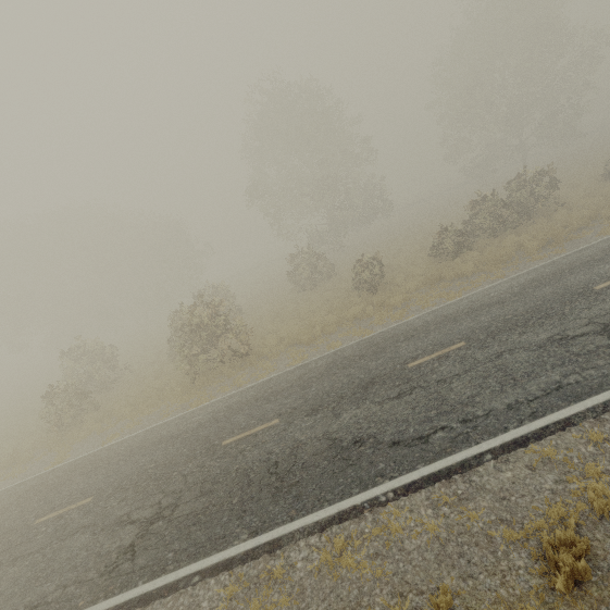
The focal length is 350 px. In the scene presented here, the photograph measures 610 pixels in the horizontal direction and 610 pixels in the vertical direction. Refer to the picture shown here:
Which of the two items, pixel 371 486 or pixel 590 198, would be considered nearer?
pixel 371 486

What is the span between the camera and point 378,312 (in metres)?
15.8

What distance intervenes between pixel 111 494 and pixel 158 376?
398 inches

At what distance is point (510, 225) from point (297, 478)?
723 inches

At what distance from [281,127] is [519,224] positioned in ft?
74.4

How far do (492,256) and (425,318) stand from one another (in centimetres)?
571

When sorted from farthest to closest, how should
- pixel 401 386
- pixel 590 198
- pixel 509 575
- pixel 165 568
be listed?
pixel 590 198
pixel 401 386
pixel 165 568
pixel 509 575

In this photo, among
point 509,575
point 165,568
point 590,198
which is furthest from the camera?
point 590,198

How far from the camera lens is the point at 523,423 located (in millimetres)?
6861

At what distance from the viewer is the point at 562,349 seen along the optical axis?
8.36 m

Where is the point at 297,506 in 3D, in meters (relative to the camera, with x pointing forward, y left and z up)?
(7.02, 0.16, -4.02)

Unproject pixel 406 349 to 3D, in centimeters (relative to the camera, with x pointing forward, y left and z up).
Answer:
(1125, -322, -142)

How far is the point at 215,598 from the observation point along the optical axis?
6007mm

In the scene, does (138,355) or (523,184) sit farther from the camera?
(138,355)

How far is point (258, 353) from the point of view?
16.8 m

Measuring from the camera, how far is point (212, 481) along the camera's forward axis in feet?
28.4

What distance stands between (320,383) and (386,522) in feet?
17.7

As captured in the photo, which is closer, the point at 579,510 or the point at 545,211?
the point at 579,510

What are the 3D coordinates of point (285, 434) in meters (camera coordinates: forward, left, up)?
(9.35, 0.54, -3.45)

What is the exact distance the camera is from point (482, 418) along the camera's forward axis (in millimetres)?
7351
